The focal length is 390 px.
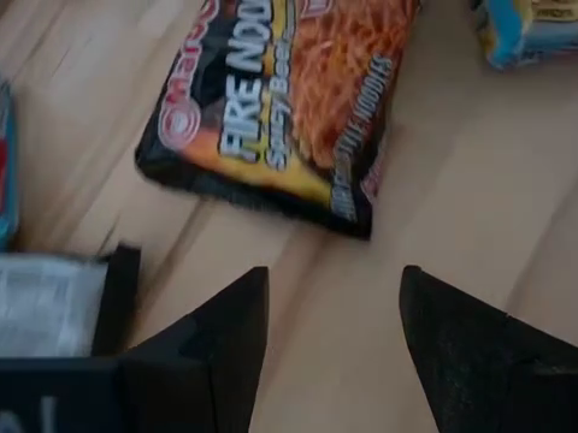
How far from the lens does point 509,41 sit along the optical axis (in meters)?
0.145

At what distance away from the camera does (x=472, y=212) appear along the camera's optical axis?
16.0 centimetres

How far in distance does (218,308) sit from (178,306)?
118mm

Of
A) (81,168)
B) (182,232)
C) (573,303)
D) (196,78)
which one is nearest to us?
(573,303)

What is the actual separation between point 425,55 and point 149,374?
0.187 meters

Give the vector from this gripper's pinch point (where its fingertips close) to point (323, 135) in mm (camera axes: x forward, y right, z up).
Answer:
(41, -1, 51)

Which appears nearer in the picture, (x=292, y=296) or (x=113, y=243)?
(x=292, y=296)

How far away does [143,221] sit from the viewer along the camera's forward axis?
0.668 ft

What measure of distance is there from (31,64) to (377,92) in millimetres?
231

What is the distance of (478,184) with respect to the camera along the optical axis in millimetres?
162

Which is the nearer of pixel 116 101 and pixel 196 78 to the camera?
pixel 196 78

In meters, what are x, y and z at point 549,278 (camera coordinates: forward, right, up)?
(0.147, 0.102, -0.024)

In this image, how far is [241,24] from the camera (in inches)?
6.69

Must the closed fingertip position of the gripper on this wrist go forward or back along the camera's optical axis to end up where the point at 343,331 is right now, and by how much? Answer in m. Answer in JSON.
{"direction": "forward", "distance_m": 0.055}

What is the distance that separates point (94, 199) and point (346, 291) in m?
0.146

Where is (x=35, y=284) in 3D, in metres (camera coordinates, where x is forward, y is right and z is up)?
(0.172, -0.110, -0.030)

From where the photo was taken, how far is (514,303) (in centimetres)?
14.8

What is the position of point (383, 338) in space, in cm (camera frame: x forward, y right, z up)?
(15.8, 3.9, -5.0)

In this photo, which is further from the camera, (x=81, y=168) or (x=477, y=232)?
(x=81, y=168)

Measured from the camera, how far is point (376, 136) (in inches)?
6.17

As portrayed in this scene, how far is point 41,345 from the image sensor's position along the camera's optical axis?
0.164 metres

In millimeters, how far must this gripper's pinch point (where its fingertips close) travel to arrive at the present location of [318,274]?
63

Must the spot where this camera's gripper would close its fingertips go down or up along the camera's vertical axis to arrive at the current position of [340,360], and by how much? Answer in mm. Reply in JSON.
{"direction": "down", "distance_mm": 40}

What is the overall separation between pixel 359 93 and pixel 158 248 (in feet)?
0.400

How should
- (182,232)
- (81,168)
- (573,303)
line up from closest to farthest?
(573,303)
(182,232)
(81,168)

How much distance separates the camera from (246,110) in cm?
16.1
